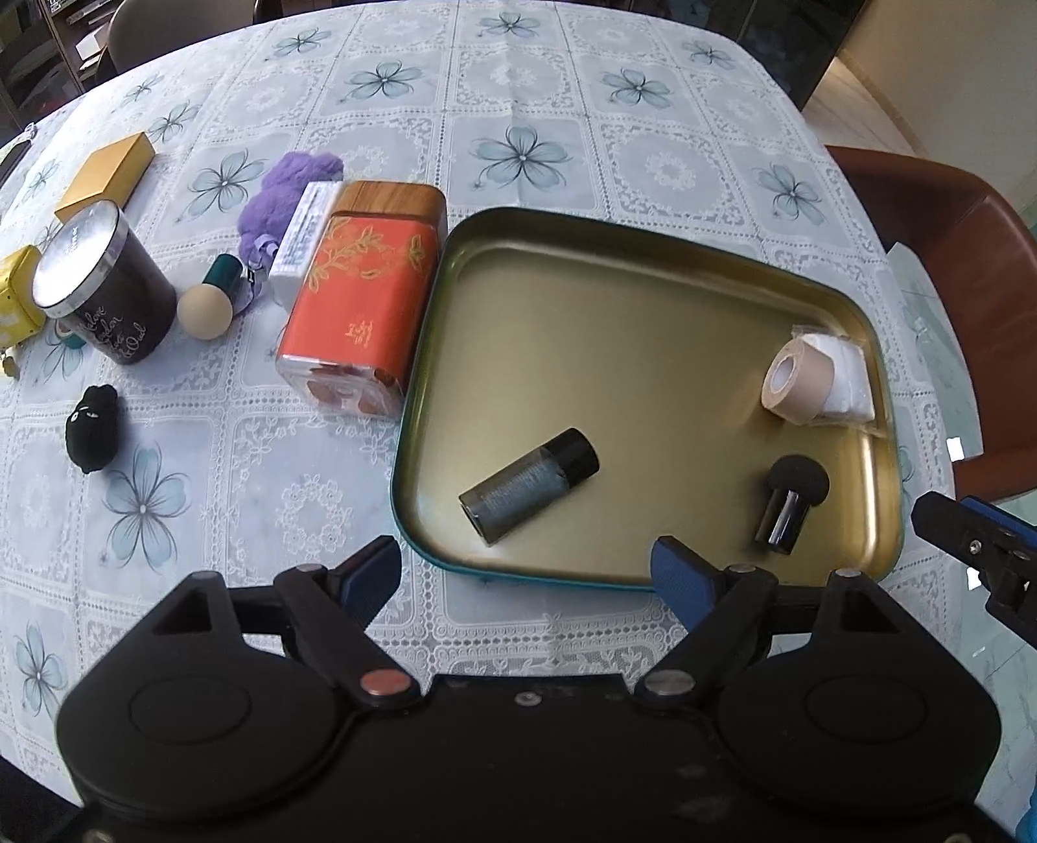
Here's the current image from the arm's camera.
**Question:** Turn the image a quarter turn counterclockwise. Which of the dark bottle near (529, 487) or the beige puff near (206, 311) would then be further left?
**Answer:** the beige puff

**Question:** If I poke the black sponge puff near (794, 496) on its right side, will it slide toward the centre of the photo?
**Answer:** yes

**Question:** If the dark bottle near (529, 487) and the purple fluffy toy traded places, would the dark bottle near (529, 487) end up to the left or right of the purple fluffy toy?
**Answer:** left

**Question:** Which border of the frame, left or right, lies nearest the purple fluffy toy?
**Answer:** left

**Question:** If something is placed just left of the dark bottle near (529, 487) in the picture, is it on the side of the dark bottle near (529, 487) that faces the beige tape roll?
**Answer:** no

